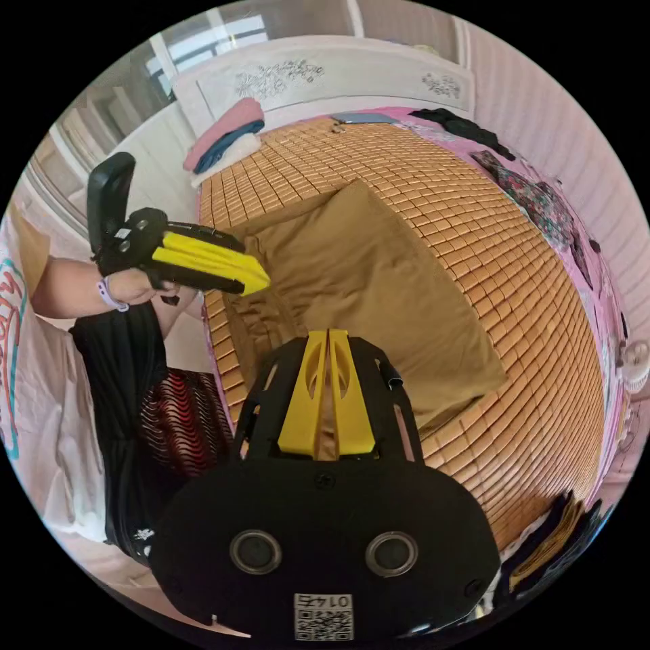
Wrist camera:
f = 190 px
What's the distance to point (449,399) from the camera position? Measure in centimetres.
Its depth is about 20.2 centimetres.
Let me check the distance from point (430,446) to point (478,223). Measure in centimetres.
Somewhere around 42.4 centimetres.
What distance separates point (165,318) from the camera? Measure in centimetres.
That's 31.5 centimetres.
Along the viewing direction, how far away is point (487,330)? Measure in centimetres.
Depth: 22.2 centimetres.
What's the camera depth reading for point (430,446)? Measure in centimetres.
About 19.0 centimetres.
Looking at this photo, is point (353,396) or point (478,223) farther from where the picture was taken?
The more distant is point (478,223).
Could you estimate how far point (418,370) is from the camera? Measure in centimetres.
Point (418,370) sits about 21.7 centimetres away.
